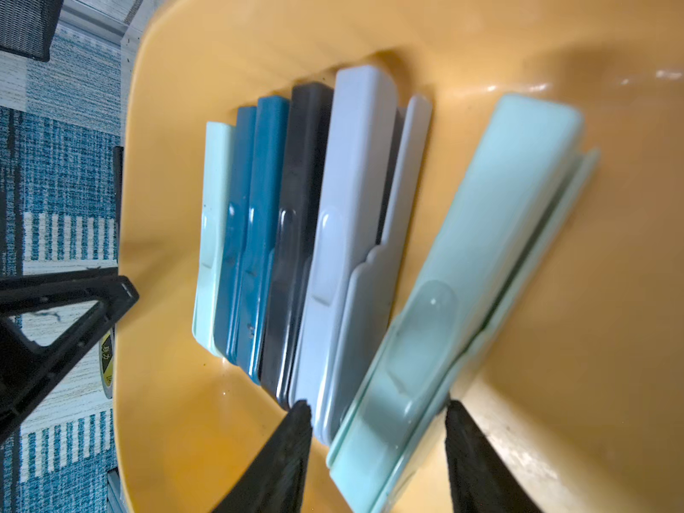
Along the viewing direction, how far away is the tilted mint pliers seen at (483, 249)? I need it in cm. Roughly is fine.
Approximately 8 cm.
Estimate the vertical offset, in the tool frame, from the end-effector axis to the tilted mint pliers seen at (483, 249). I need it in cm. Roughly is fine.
Up by 5 cm.
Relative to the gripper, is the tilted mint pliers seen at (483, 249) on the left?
No.
